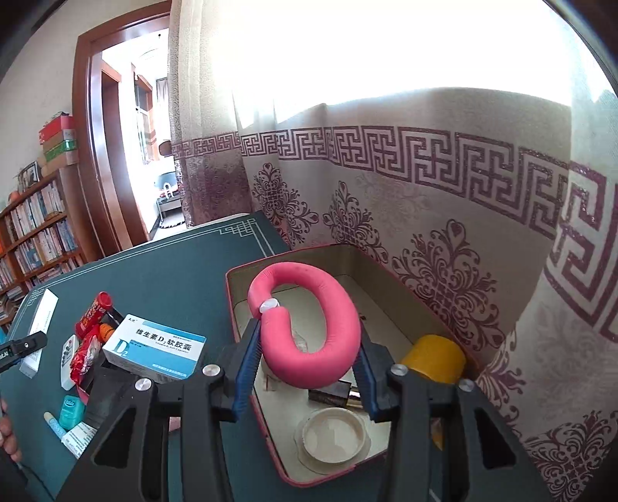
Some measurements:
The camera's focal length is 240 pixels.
width of the pink hair roller: 4 centimeters.
depth of the blue-white box: 20 centimeters.
